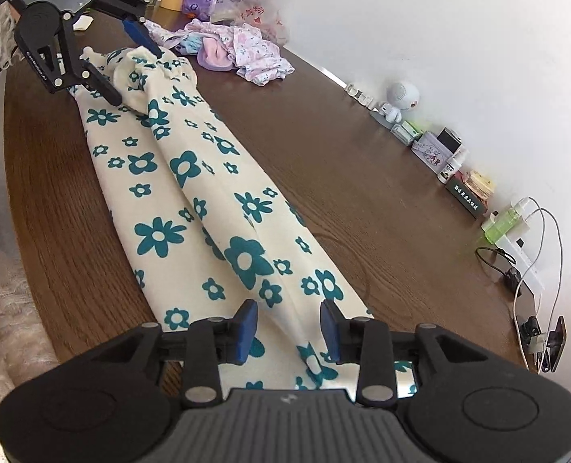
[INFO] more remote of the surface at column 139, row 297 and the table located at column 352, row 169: the table located at column 352, row 169
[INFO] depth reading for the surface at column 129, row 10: 20.7 cm
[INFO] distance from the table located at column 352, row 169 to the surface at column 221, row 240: 28.3 cm
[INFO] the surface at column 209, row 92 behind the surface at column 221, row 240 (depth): 20.6 cm
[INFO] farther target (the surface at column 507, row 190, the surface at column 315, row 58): the surface at column 315, row 58
